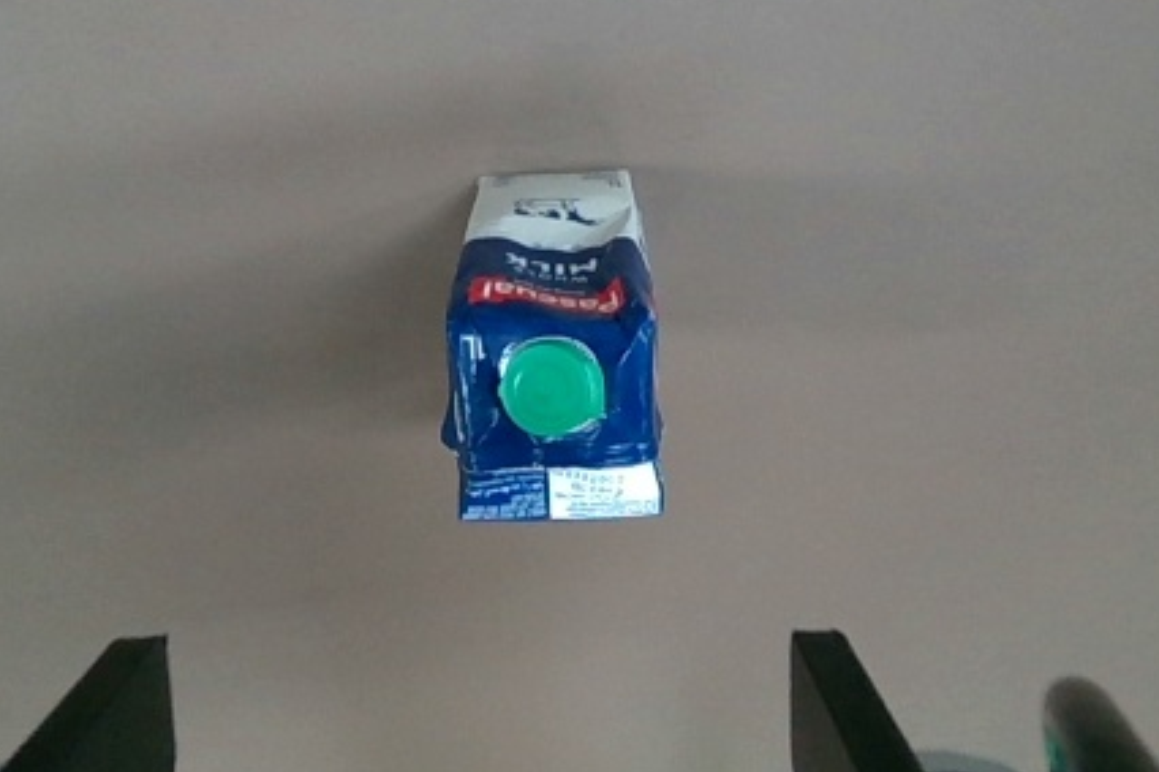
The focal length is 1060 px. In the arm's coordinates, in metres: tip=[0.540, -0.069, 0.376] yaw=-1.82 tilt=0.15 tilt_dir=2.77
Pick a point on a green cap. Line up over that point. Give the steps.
Green cap: pixel (553, 379)
Going straight down, the gripper lands at: (525, 270)
Offset right in the picture ≈ 0.010 m
Offset up in the picture ≈ -0.021 m
Picture right, in the arm's axes = (cos(yaw), sin(yaw)) = (cos(-1.82), sin(-1.82)) = (-0.247, -0.969)
Picture up, in the arm's axes = (-sin(yaw), cos(yaw)) = (0.969, -0.247)
Move = offset right × picture right + offset up × picture up = 0.010 × (-0.247, -0.969) + (-0.021) × (0.969, -0.247) = (-0.023, -0.005) m
New position = tip + move = (0.540, -0.069) + (-0.023, -0.005) = (0.517, -0.074) m
Length of the move = √((-0.023)² + (-0.005)²) = 0.024 m
Lined up already (within 0.02 m)? 0.024 ≥ 0.02, so no
